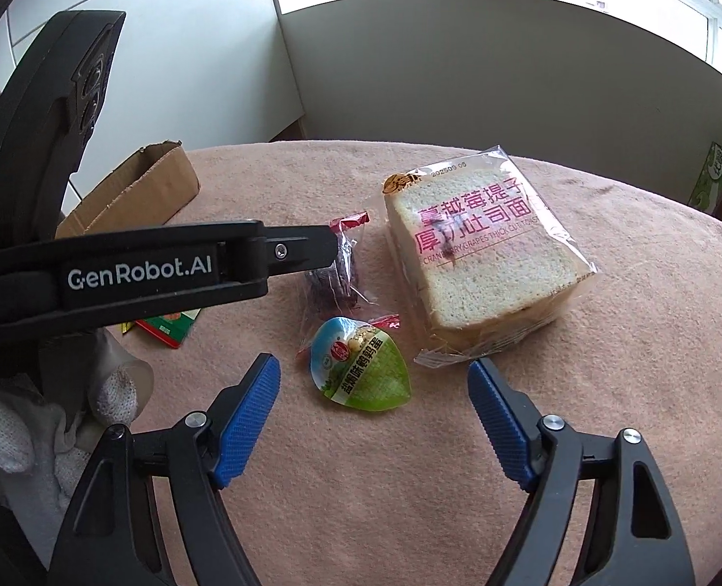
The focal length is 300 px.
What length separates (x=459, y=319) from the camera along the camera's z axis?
123 millimetres

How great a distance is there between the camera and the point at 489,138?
0.602m

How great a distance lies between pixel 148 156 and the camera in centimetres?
33.6

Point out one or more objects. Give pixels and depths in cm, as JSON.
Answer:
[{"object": "dark cake", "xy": [337, 275], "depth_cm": 15.0}, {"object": "green-and-blue quail egg pack", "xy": [364, 362], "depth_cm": 13.1}, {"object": "toast loaf", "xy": [482, 255], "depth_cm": 13.4}]

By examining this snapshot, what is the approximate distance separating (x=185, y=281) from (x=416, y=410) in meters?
0.109

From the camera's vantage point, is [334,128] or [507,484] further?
[334,128]

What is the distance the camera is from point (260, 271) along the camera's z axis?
0.244ft

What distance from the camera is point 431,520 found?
9.6cm

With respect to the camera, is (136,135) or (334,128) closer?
(136,135)

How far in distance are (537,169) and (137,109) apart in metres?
0.604

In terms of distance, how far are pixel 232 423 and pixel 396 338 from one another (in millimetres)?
97

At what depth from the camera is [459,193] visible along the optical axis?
0.154m

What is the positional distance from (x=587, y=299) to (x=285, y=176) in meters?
0.275

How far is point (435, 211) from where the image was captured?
0.155 meters

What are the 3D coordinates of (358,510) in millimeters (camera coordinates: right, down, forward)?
(-2, 93, 105)

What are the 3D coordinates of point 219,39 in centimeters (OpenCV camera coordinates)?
(-30.9, -53.3, 42.0)

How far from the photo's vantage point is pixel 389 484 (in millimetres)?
110

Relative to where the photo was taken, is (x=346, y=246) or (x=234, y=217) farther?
(x=234, y=217)
